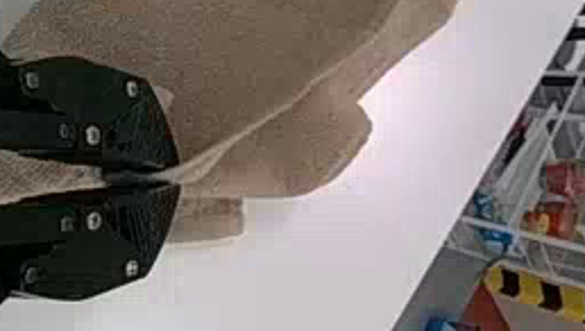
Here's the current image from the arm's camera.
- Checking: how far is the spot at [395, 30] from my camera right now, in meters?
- Roughly 0.37 m.
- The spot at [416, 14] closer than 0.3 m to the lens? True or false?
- False.
